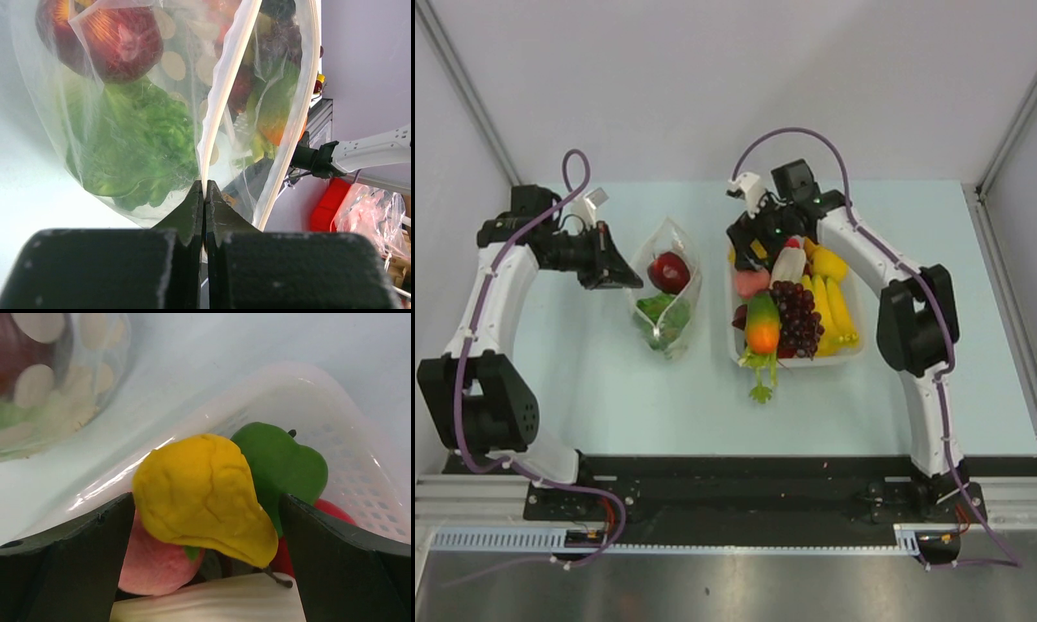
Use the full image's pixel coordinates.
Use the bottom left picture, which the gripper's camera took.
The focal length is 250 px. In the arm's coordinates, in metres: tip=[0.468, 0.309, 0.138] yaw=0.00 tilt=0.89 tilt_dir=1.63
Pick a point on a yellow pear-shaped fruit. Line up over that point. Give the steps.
Yellow pear-shaped fruit: at (202, 497)
Going straight down, the gripper lands at: (205, 495)
Offset right in the picture ≈ 0.001 m
Offset up in the picture ≈ 0.003 m
Picture right, in the arm's axes = (cos(yaw), sin(yaw)) = (cos(0.00), sin(0.00)) = (1.000, 0.000)
Picture up, in the arm's axes = (-sin(yaw), cos(yaw)) = (0.000, 1.000)
Move = offset right × picture right + offset up × picture up = 0.001 × (1.000, 0.000) + 0.003 × (0.000, 1.000) = (0.001, 0.003) m
Target = tip + move = (0.468, 0.309) + (0.001, 0.003) = (0.469, 0.312) m
Length of the move = √(0.001² + 0.003²) = 0.003 m
Already lined up (within 0.02 m)? 0.003 < 0.02, so yes
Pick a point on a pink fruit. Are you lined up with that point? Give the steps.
Pink fruit: at (161, 564)
Going straight down, the gripper lands at: (205, 495)
Offset right in the picture ≈ -0.027 m
Offset up in the picture ≈ -0.042 m
Picture right, in the arm's axes = (cos(yaw), sin(yaw)) = (cos(0.00), sin(0.00)) = (1.000, 0.000)
Picture up, in the arm's axes = (-sin(yaw), cos(yaw)) = (0.000, 1.000)
Move = offset right × picture right + offset up × picture up = -0.027 × (1.000, 0.000) + (-0.042) × (0.000, 1.000) = (-0.027, -0.042) m
Target = tip + move = (0.468, 0.309) + (-0.027, -0.042) = (0.441, 0.267) m
Length of the move = √((-0.027)² + (-0.042)²) = 0.050 m
Lined up (within 0.02 m)? 0.050 ≥ 0.02, so no
